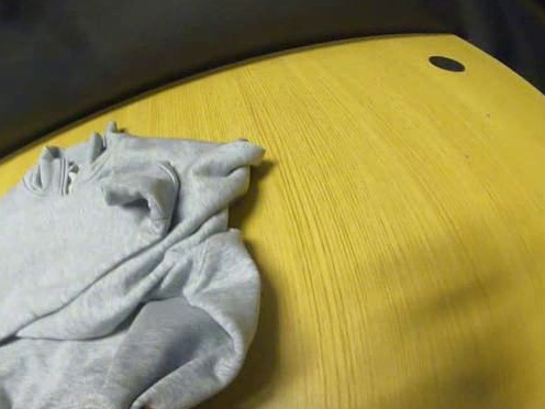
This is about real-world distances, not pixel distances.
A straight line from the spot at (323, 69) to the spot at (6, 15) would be 0.453 m long.
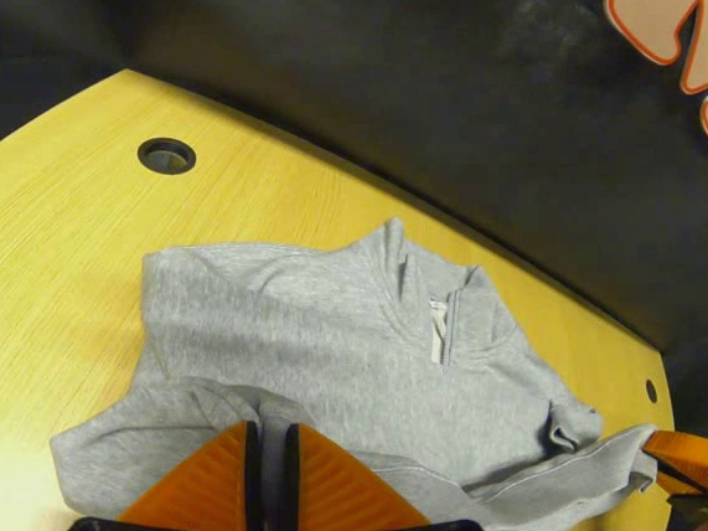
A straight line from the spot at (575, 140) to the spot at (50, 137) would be 0.503 m long.
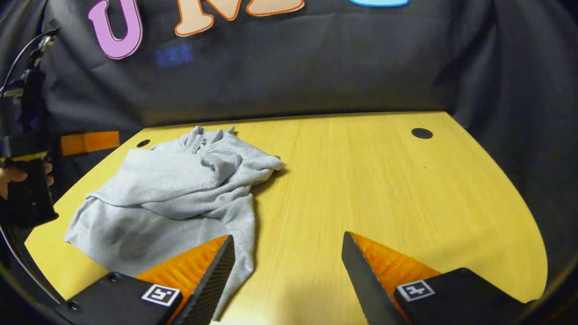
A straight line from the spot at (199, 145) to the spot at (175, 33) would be 0.383 m long.
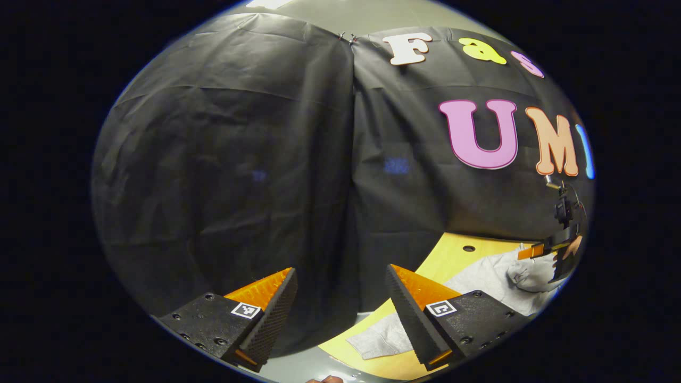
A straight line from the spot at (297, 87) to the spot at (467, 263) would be 0.823 m long.
